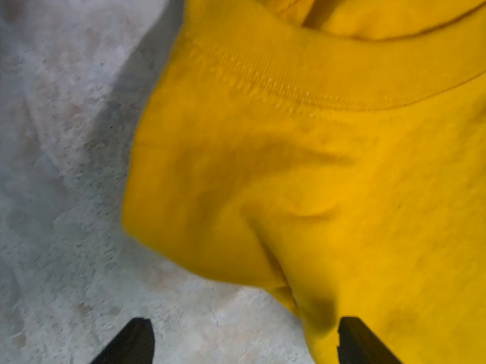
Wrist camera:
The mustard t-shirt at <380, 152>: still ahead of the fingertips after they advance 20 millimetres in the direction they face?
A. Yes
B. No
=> A
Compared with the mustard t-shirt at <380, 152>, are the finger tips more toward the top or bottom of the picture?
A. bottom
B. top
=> A
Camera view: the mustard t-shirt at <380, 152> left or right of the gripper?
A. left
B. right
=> B
